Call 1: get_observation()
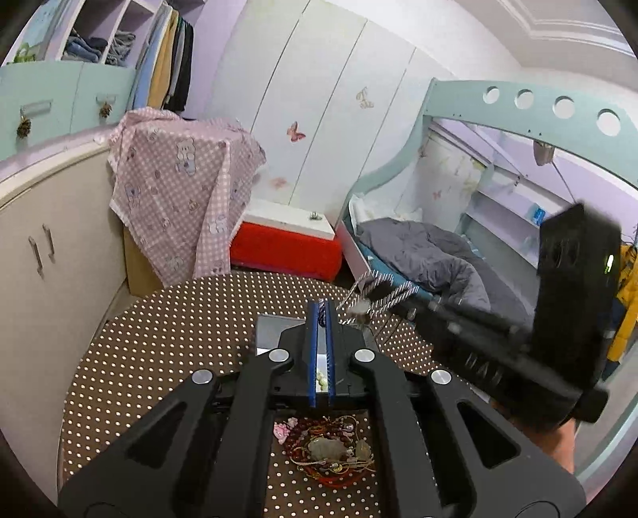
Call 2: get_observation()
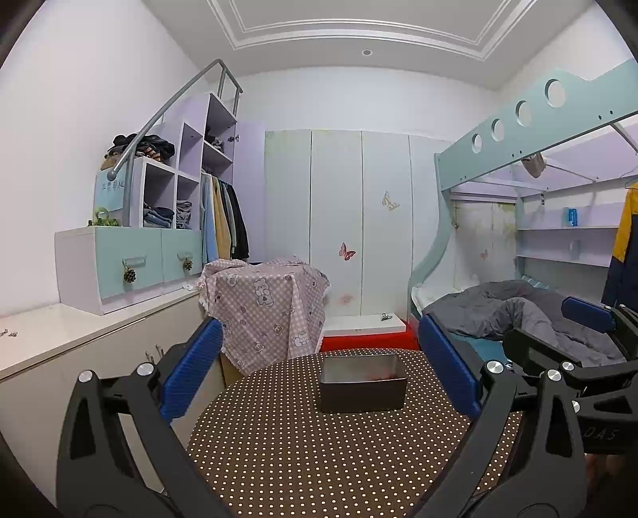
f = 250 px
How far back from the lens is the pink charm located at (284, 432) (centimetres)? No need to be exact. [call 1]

I'd estimate 19 centimeters.

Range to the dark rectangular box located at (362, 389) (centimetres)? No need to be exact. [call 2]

It's about 34 centimeters away.

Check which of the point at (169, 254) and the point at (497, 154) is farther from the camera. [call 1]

That's the point at (497, 154).

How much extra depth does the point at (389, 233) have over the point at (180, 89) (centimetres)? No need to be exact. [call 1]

I'd say 49 centimeters.

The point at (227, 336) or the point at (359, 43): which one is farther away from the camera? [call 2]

My answer is the point at (359, 43).

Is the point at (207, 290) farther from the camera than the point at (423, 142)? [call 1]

No

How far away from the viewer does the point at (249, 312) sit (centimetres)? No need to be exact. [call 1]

Looks like 33 centimeters.

